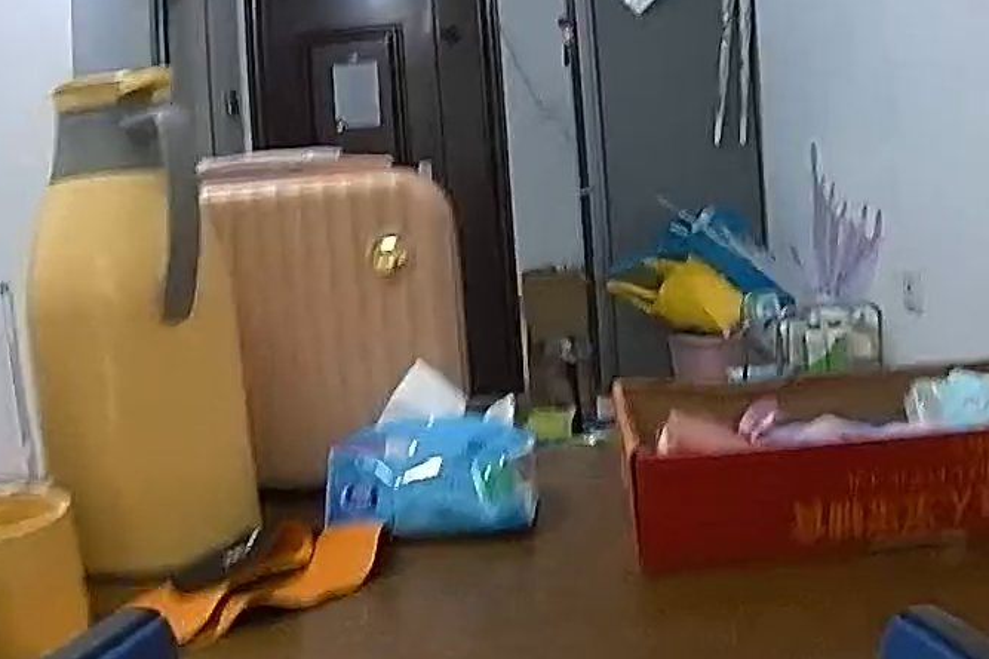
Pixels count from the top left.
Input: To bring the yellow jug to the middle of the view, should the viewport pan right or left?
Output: left
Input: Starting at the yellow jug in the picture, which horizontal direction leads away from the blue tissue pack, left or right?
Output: left
